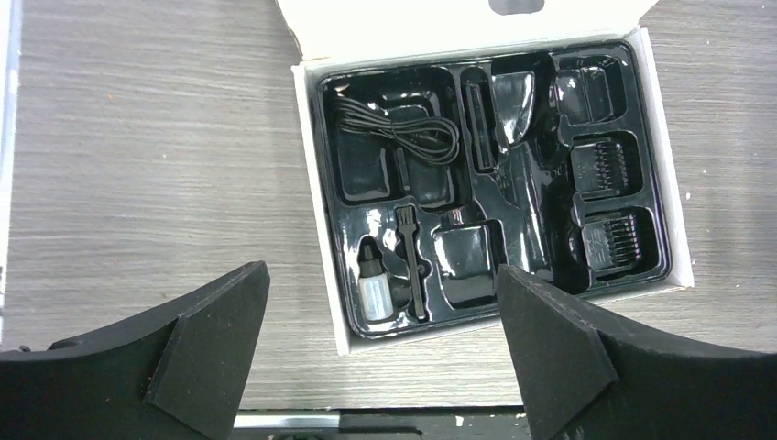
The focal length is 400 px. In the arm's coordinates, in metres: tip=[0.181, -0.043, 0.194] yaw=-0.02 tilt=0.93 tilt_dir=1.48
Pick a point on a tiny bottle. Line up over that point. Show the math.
Tiny bottle: pixel (374, 289)
Spot straight below the gripper: (363, 256)
Gap right in the picture ≈ 0.007 m
Gap up in the picture ≈ -0.023 m
Picture right, in the arm's axes = (cos(yaw), sin(yaw)) = (cos(-0.02), sin(-0.02)) = (1.000, -0.020)
Picture up, in the arm's axes = (-sin(yaw), cos(yaw)) = (0.020, 1.000)
Move = gap right × picture right + gap up × picture up = 0.007 × (1.000, -0.020) + (-0.023) × (0.020, 1.000) = (0.007, -0.023) m
Target = tip + move = (0.181, -0.043) + (0.007, -0.023) = (0.188, -0.066) m
Length of the move = √(0.007² + (-0.023)²) = 0.024 m
Lined up to begin with (within 0.02 m)? 0.024 ≥ 0.02, so no
